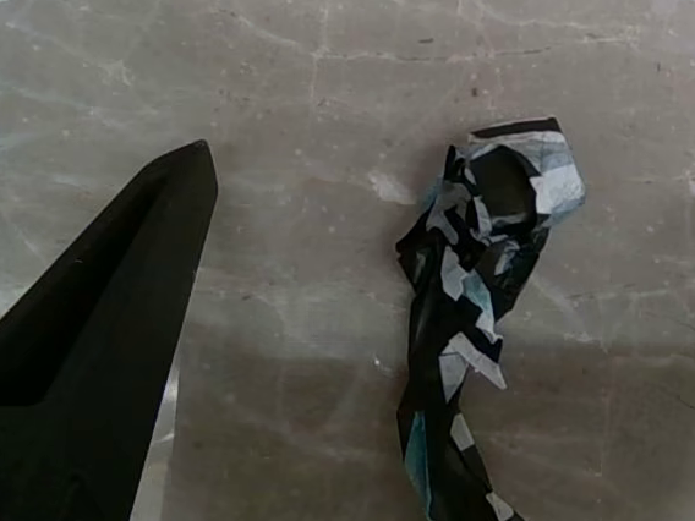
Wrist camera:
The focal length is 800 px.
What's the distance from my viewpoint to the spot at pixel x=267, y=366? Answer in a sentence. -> The camera sees the spot at pixel x=267, y=366 at a depth of 4.7 inches.
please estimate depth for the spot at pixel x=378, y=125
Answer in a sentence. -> The distance between the lens and the spot at pixel x=378, y=125 is 4.7 inches.
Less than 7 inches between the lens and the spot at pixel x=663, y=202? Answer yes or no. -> Yes.
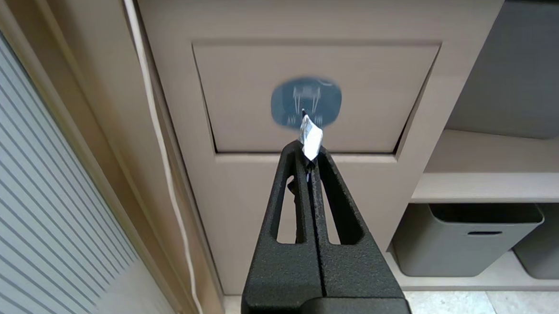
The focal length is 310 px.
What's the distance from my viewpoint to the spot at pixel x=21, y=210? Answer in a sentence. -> The camera sees the spot at pixel x=21, y=210 at a depth of 11.0 inches.
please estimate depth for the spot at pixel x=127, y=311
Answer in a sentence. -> The distance between the lens and the spot at pixel x=127, y=311 is 18.4 inches.
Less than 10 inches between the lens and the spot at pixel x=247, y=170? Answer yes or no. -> No.
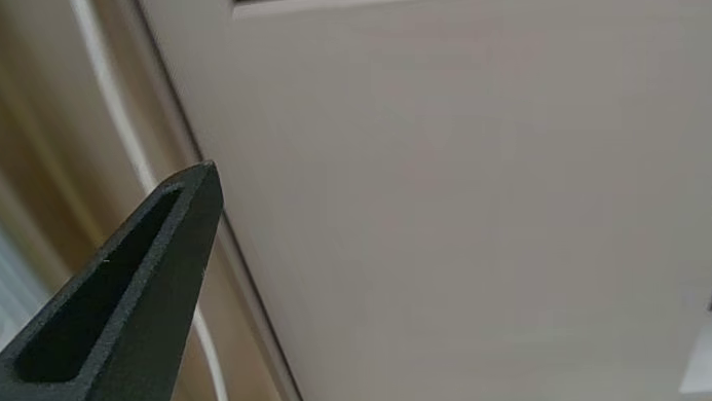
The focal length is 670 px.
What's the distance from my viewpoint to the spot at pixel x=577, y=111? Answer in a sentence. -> The camera sees the spot at pixel x=577, y=111 at a depth of 16.6 inches.
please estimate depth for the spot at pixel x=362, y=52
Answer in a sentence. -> The distance between the lens and the spot at pixel x=362, y=52 is 15.6 inches.
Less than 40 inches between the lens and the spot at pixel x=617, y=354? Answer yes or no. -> Yes.
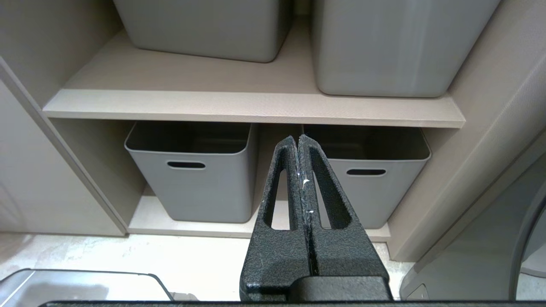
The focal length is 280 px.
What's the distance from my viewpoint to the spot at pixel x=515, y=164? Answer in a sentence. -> The camera sees the spot at pixel x=515, y=164 at a depth of 15.5 inches.
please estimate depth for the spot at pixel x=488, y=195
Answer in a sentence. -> The distance between the lens and the spot at pixel x=488, y=195 is 17.3 inches.
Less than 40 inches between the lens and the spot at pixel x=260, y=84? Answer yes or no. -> Yes.
